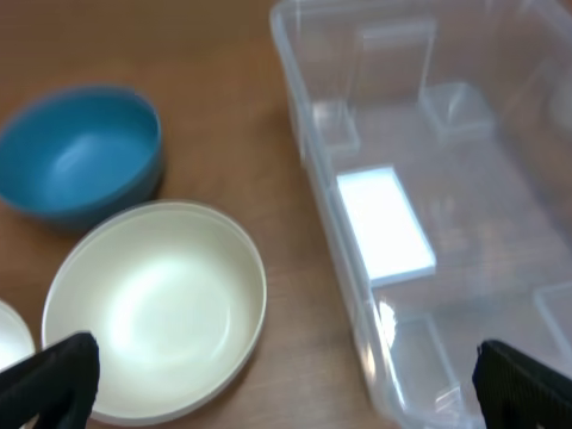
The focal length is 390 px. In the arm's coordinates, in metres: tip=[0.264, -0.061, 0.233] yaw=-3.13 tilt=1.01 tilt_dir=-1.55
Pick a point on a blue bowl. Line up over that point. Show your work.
Blue bowl: at (74, 162)
Where the gripper would land: (289, 422)
Offset right in the image ≈ -0.250 m
Offset up in the image ≈ 0.264 m
Image right, in the arm's axes = (cos(yaw), sin(yaw)) = (cos(-3.13), sin(-3.13)) = (-1.000, -0.012)
Image up, in the arm's axes = (-sin(yaw), cos(yaw)) = (0.012, -1.000)
Move = offset right × image right + offset up × image up = -0.250 × (-1.000, -0.012) + 0.264 × (0.012, -1.000) = (0.253, -0.261) m
Goal = tip + move = (0.264, -0.061) + (0.253, -0.261) = (0.517, -0.322) m
Length of the move = √(0.253² + (-0.261)²) = 0.363 m
Lined up before the move (within 0.02 m)? 0.363 ≥ 0.02, so no
